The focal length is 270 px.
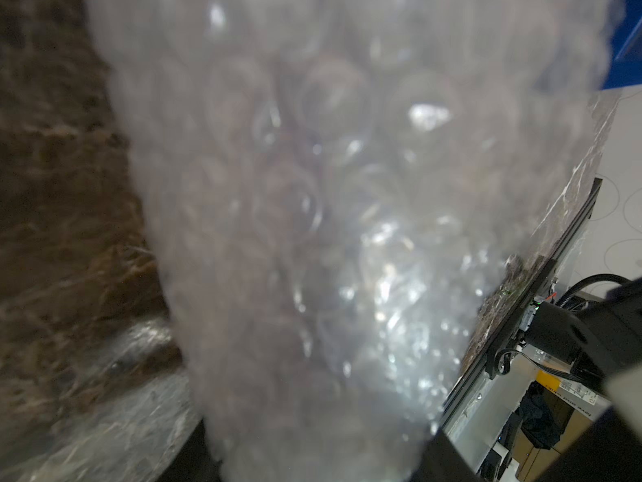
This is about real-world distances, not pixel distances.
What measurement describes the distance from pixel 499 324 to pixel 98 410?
421mm

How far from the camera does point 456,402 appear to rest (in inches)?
13.65

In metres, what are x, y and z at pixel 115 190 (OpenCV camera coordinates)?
(-0.053, -0.012, 0.070)

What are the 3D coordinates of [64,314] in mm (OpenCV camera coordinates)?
(-68, 18, 71)

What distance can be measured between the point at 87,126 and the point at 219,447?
78 millimetres

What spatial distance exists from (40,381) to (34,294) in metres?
0.024

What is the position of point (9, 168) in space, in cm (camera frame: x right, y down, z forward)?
(-6.7, -1.5, 5.7)

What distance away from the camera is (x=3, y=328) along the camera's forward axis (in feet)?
0.210

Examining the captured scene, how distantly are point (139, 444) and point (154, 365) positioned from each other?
3.0 centimetres

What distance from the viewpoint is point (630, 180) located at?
0.492m

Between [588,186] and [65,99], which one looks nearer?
[65,99]

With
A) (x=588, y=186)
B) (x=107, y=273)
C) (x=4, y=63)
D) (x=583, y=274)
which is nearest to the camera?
(x=4, y=63)

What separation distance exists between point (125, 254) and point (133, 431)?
6.1cm

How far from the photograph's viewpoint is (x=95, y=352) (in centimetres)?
7.8

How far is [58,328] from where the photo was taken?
71mm

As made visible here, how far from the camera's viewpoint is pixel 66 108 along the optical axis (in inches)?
2.35

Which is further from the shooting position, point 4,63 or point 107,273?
point 107,273

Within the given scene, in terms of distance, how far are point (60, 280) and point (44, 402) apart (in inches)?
1.35

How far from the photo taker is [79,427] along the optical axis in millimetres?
81

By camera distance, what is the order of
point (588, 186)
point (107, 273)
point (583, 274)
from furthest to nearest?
point (583, 274) → point (588, 186) → point (107, 273)

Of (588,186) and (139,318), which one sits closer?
(139,318)

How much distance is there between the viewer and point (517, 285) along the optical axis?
1.191 ft

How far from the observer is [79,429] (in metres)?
0.081
